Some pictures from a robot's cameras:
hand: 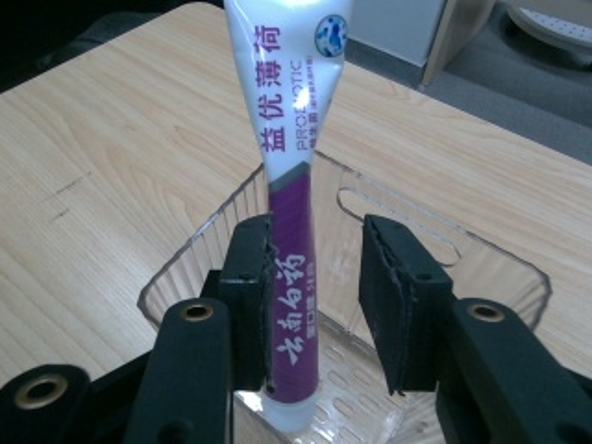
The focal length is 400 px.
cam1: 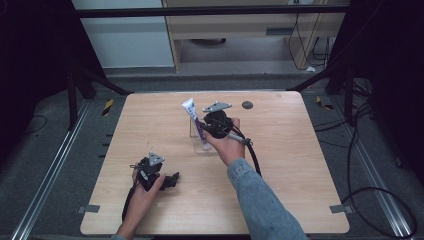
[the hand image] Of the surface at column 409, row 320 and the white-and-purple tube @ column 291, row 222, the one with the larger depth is the white-and-purple tube @ column 291, row 222.
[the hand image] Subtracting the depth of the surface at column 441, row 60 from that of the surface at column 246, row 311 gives -1321 millimetres.
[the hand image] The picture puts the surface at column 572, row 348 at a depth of 241 millimetres.
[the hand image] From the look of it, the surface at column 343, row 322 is 236 millimetres from the camera.
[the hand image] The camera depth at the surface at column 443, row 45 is 1310 millimetres.
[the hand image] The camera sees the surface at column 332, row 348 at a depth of 234 millimetres.
